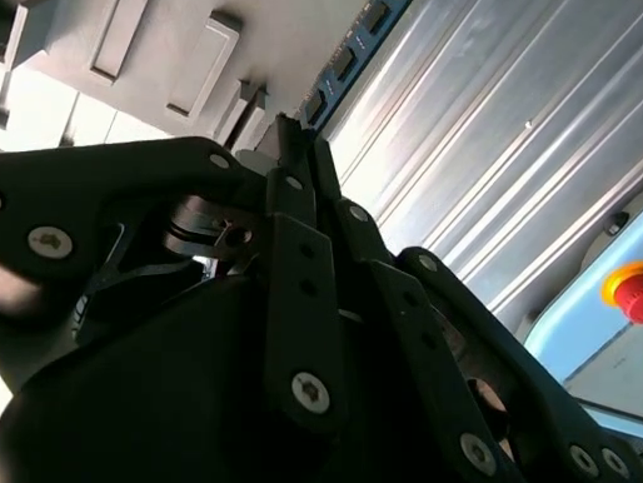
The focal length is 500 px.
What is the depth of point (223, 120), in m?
0.273
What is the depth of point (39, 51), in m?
0.264
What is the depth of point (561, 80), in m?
0.274
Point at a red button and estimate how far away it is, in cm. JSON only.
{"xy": [638, 294], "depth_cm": 28.2}
